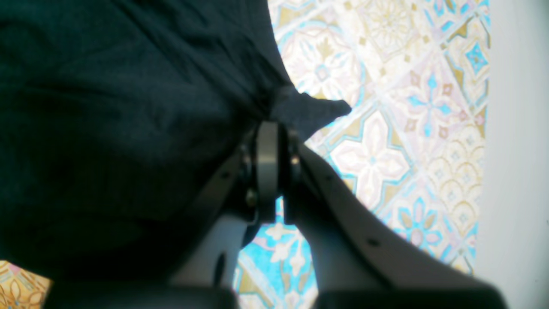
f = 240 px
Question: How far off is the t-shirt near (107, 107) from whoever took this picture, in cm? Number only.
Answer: 13.5

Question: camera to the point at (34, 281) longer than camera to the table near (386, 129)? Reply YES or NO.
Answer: NO

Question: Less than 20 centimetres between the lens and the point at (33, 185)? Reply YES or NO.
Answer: YES

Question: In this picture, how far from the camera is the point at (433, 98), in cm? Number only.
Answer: 23.2

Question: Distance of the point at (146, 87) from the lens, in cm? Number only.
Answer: 14.2

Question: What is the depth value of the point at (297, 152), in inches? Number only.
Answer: 3.7

